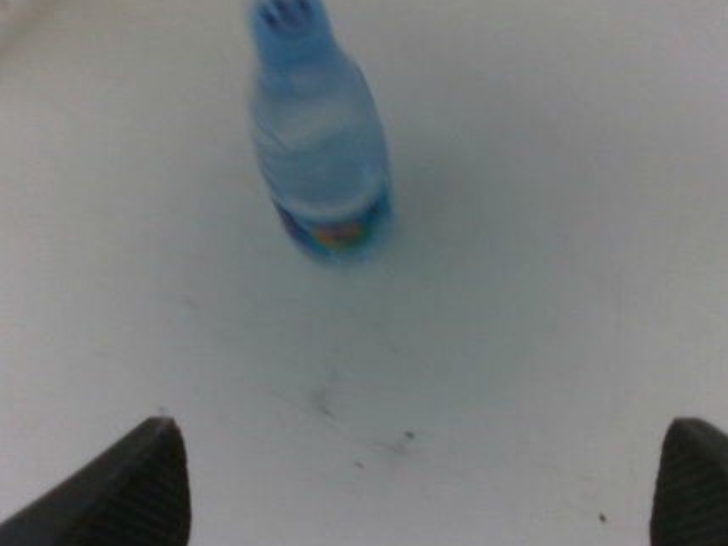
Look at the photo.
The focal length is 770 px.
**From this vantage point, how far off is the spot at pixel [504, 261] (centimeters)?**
I'd estimate 44.0 cm.

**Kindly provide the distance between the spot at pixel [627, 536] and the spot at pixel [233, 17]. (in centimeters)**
It comes to 40.7 cm.

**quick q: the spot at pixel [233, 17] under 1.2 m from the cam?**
yes

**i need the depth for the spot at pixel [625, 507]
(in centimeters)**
About 37.6 cm from the camera.

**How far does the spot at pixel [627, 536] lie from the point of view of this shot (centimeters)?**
Approximately 37.0 cm.

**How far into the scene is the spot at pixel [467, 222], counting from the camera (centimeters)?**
Close to 45.1 cm.

